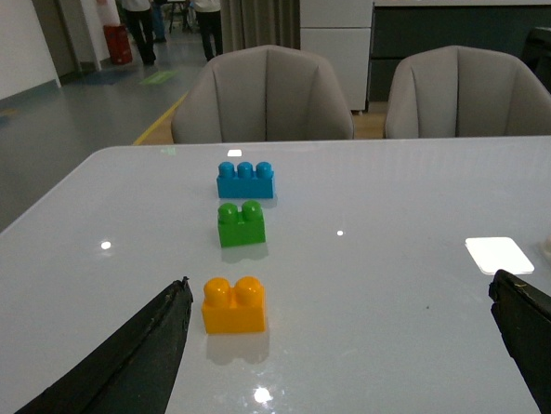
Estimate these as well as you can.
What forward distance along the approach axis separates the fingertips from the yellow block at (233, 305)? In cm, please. About 19cm along the axis.
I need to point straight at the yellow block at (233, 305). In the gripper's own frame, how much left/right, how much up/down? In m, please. The gripper should go 0.07m left and 0.22m down.
